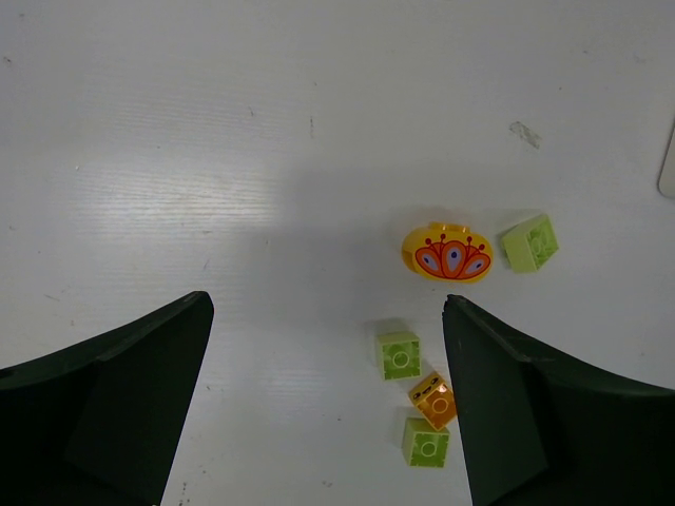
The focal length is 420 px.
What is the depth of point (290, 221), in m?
0.321
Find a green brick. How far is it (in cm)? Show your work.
Pixel: (425, 443)
Edges: (403, 440), (447, 446)
Apparent size = sqrt((447 - 403)^2 + (446 - 440)^2) = 44 px
True size ≈ 3.6 cm
Distance from the camera = focal length * true size / apparent size = 420 * 3.6 / 44 = 34.4 cm
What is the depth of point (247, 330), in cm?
32.7
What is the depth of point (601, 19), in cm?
33.0
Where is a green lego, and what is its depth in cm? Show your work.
Pixel: (531, 242)
Edges: (522, 223), (540, 267)
Apparent size = sqrt((540 - 522)^2 + (267 - 223)^2) = 48 px
True size ≈ 3.8 cm
Distance from the camera = focal length * true size / apparent size = 420 * 3.8 / 48 = 33.2 cm
